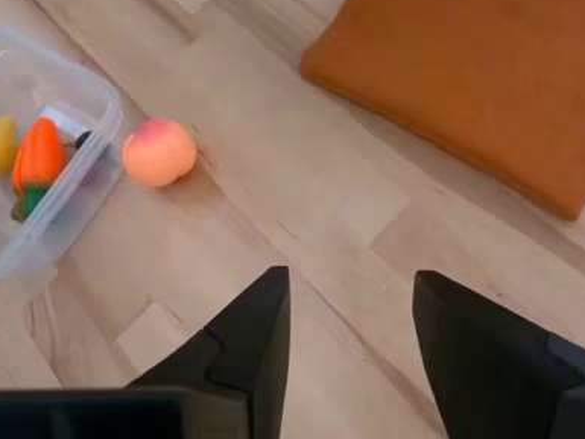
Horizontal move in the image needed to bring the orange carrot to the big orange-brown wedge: right.
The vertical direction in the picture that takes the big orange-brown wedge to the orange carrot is down.
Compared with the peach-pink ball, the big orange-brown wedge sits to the right in the photo.
